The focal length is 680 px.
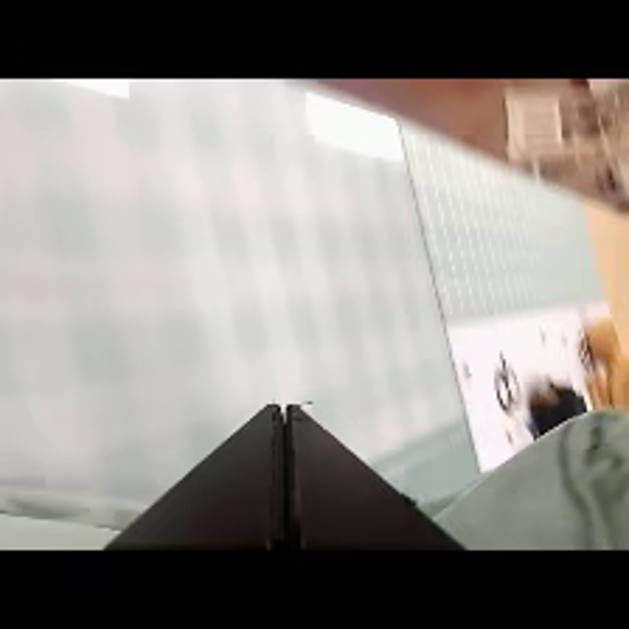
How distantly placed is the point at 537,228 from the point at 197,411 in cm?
95.4

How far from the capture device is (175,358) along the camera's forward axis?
1.511 ft

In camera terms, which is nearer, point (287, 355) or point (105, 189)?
point (105, 189)

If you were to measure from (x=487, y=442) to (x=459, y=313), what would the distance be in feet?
0.560

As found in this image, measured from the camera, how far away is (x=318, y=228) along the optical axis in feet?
2.100

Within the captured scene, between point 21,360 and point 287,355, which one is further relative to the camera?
point 287,355

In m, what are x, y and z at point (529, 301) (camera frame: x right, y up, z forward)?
(0.391, 0.039, 1.116)

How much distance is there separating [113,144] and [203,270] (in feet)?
0.357

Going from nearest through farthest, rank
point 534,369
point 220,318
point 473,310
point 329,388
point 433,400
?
point 220,318, point 329,388, point 433,400, point 473,310, point 534,369

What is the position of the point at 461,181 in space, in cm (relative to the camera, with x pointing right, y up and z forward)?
(24.4, 20.9, 97.5)

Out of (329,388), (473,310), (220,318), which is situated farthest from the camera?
(473,310)

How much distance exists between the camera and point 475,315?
0.921 m

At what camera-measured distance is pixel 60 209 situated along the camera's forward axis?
1.323 ft

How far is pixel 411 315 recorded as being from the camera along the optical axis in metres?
0.767

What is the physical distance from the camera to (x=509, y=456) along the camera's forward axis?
925 mm

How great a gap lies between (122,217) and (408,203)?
1.502 feet

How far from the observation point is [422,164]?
2.872ft

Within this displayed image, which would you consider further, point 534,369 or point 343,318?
point 534,369

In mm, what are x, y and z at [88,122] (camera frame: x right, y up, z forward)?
(-130, 130, 429)

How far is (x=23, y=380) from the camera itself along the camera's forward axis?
1.205 feet

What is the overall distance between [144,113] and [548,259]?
0.977 m

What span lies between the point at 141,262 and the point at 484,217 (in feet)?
2.307

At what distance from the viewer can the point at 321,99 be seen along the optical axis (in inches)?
27.11
